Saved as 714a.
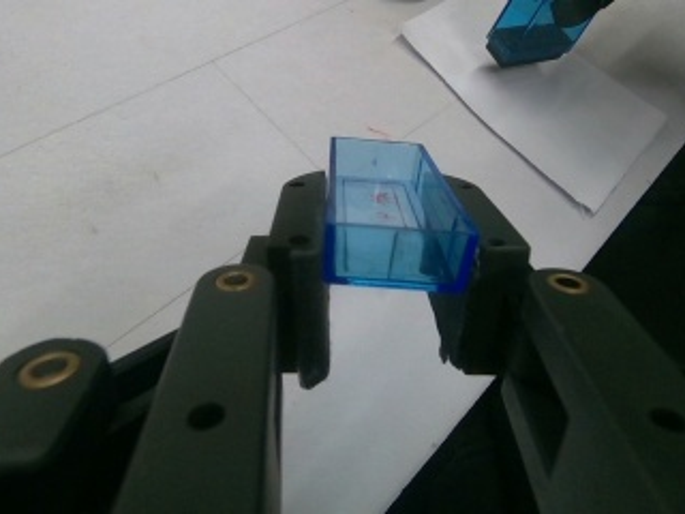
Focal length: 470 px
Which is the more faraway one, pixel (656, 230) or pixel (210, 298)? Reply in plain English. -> Of the pair pixel (656, 230) and pixel (210, 298), the one farther out is pixel (656, 230).
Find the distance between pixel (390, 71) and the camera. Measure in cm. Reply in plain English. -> In camera coordinates, pixel (390, 71) has a depth of 25.7 cm.
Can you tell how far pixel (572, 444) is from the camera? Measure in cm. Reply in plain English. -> Along the camera's viewing axis, pixel (572, 444) is 6.3 cm out.
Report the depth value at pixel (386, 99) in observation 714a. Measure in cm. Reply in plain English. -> The distance from the camera to pixel (386, 99) in observation 714a is 24.7 cm.
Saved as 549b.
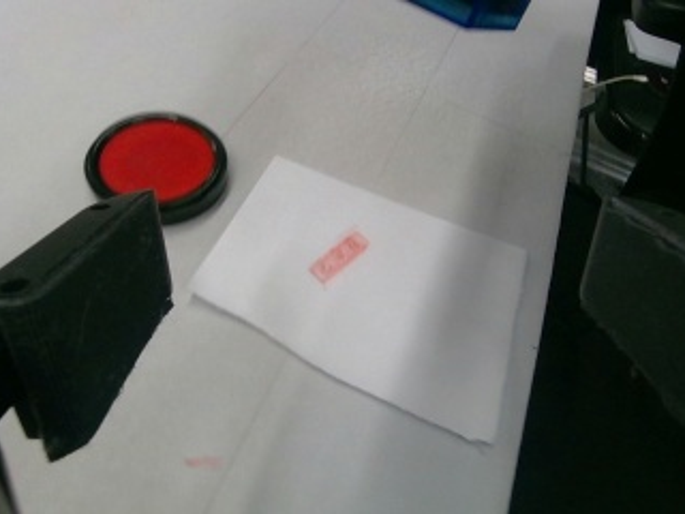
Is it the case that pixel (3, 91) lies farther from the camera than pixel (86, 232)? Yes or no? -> yes
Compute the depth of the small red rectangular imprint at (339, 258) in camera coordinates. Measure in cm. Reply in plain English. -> The camera is separated from the small red rectangular imprint at (339, 258) by 23.6 cm.
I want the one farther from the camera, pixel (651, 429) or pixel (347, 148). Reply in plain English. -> Of pixel (651, 429) and pixel (347, 148), the more remote from the camera is pixel (347, 148).
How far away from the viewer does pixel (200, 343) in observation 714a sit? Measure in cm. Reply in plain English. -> Pixel (200, 343) in observation 714a appears at a camera distance of 6.6 cm.
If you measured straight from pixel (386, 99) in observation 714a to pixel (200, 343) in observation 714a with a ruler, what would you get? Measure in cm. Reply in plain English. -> Going straight from pixel (386, 99) in observation 714a to pixel (200, 343) in observation 714a covers 20.9 cm.
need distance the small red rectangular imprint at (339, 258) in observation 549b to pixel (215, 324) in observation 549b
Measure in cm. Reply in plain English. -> Pixel (215, 324) in observation 549b lies at a distance from the small red rectangular imprint at (339, 258) in observation 549b of about 6.9 cm.
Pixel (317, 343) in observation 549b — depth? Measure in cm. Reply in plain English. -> Looking through the camera, pixel (317, 343) in observation 549b is about 21.0 cm away.
